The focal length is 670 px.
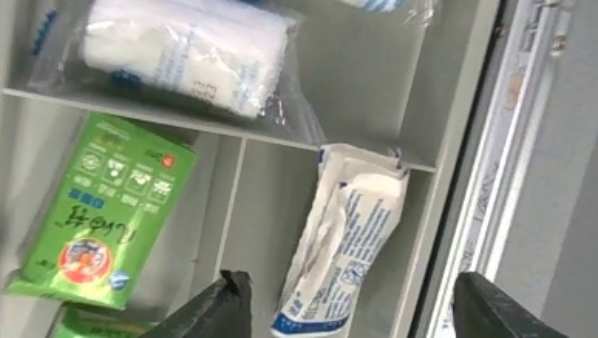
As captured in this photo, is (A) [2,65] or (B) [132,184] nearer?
(A) [2,65]

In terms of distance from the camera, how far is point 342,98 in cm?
24.1

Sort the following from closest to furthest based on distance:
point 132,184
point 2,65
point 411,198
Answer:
point 2,65
point 132,184
point 411,198

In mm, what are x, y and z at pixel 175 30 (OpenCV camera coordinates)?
(-33, -38, 188)

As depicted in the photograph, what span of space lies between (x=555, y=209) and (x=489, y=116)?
0.045m

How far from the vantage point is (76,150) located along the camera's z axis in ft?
0.679

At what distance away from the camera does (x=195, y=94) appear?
20.1 cm

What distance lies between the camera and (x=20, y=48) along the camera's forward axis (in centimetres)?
18.7

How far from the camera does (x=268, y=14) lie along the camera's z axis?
7.97 inches

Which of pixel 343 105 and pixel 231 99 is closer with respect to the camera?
pixel 231 99

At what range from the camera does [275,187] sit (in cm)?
24.2

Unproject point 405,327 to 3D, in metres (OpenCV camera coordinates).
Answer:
(0.038, 0.057, 0.234)

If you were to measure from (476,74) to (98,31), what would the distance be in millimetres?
116

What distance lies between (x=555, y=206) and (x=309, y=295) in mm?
93

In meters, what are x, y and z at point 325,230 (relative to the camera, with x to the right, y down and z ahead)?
(0.009, 0.021, 0.222)

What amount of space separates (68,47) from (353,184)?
9.0cm

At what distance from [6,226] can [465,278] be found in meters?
0.145

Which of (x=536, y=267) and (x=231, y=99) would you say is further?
(x=536, y=267)

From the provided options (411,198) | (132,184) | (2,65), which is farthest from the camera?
(411,198)

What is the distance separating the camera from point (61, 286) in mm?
210

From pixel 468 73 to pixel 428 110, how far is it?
0.021m

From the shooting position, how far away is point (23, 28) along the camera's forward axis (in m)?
0.186

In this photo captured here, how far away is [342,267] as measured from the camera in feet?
0.753
